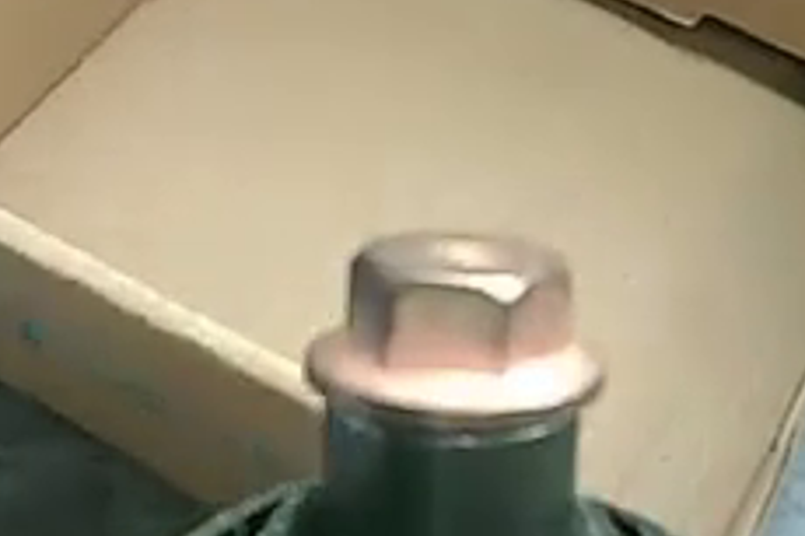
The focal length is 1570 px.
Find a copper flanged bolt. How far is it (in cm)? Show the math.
Pixel: (453, 334)
Endpoints: (449, 421), (463, 235)
Size in the image = sqrt((463 - 449)**2 + (421 - 235)**2) = 187 px
True size ~ 1.3 cm
Distance = focal length * true size / size in the image = 1570 * 1.3 / 187 = 10.9 cm
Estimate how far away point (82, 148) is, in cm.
29.1
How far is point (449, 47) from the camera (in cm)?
31.0
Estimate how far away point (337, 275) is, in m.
0.279
